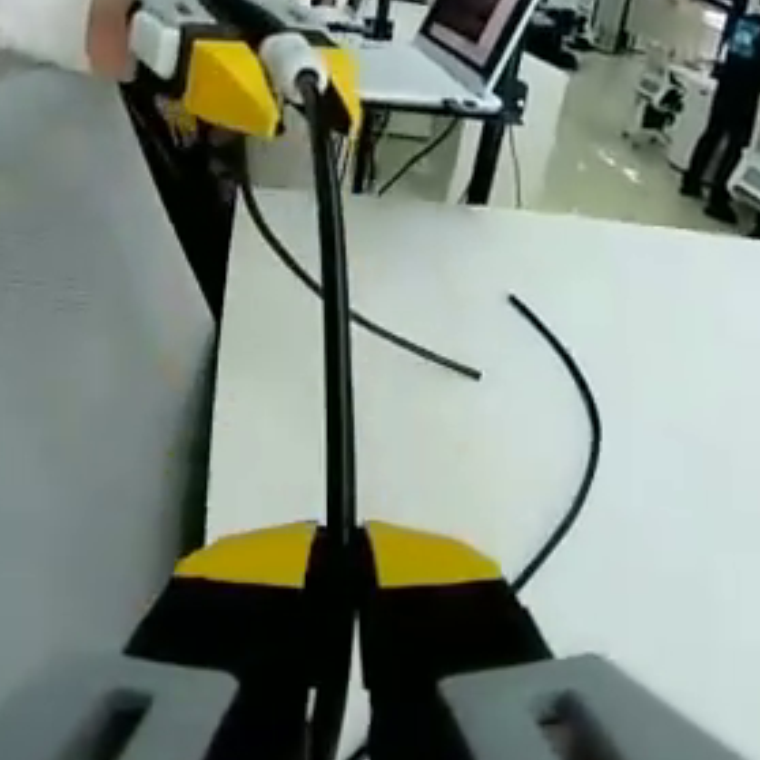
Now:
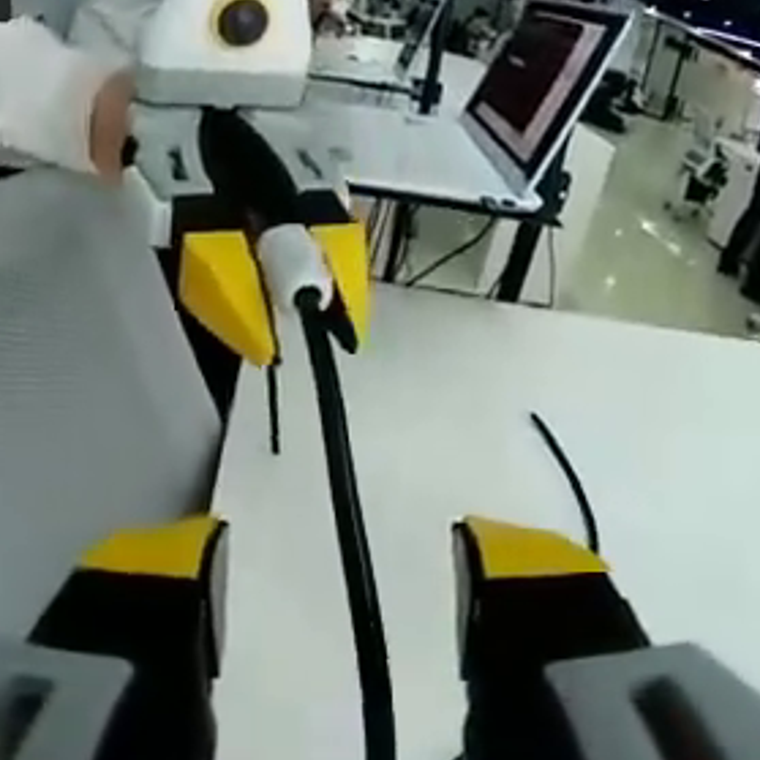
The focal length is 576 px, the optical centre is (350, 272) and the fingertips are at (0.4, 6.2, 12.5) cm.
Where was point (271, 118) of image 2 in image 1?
out of view
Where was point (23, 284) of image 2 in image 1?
[24, 176]
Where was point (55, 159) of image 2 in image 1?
[52, 57]
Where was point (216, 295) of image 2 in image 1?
[224, 80]
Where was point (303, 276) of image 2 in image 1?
[303, 61]
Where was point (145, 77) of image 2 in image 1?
out of view
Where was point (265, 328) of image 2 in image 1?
[270, 100]
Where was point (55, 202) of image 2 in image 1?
[52, 100]
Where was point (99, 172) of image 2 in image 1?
[93, 70]
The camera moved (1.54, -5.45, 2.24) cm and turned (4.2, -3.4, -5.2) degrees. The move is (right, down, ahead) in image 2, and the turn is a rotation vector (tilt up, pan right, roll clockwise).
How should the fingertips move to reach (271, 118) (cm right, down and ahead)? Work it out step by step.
Same point in image 1: out of view, so can't triangulate
Estimated depth: about 24.6 cm
Right of the camera: about -3.5 cm
Down from the camera: about -6.8 cm
Offset = (right, down, depth) - fingertips = (-3.5, -6.8, 24.6) - (0.4, 6.2, 12.5) = (-3.9, -13.0, 12.1) cm
Would closing now pinch that exact spot? no
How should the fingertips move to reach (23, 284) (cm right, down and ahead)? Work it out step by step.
Same point in image 1: (24, 176)
Lens distortion: too large to triangulate
Estimated depth: about 26.4 cm
Right of the camera: about -16.9 cm
Down from the camera: about 0.6 cm
Offset = (right, down, depth) - fingertips = (-16.9, 0.6, 26.4) - (0.4, 6.2, 12.5) = (-17.3, -5.6, 13.9) cm
Would closing now pinch that exact spot? no
